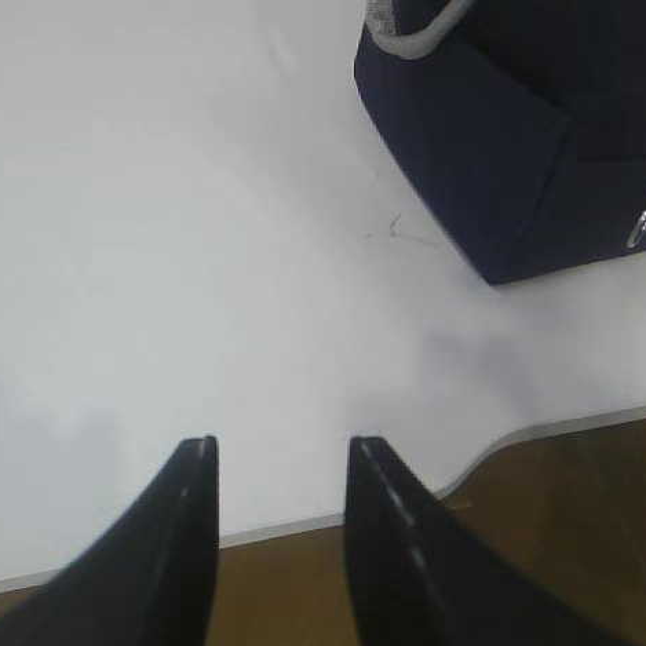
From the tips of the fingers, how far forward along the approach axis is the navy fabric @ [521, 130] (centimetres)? Still 23.6 centimetres.
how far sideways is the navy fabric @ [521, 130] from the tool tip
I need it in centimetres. About 11.6 centimetres right, I think.
